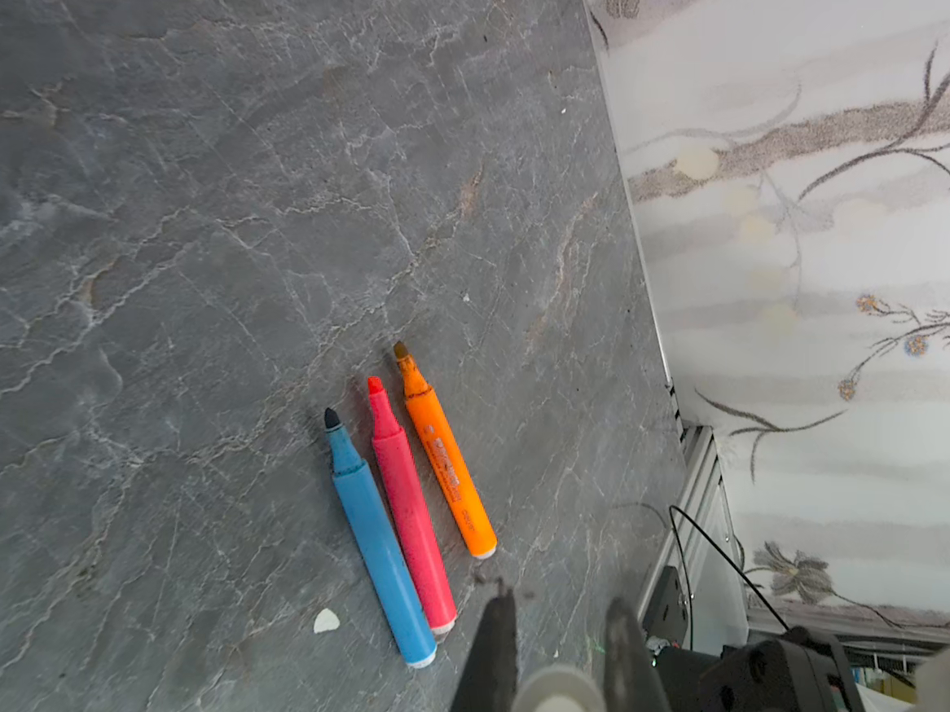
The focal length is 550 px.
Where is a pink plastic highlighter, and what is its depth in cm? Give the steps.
Position in the image: (394, 456)
Endpoints: (372, 377), (443, 633)
Size in the image = √((443 − 372)² + (633 − 377)²) = 266 px
Actual size ≈ 11.8 cm
Distance = focal length × actual size / size in the image = 550 × 11.8 / 266 = 24.4 cm
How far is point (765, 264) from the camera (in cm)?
60.7
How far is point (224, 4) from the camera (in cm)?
21.0
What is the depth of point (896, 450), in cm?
62.0
